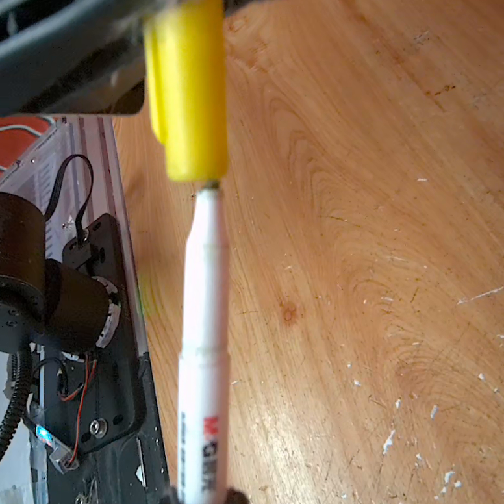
Looking through the camera, the yellow cap at pixel (191, 91) is about 0.070 m away.
The physical width of the yellow cap at pixel (191, 91) comes out to 0.013 m.
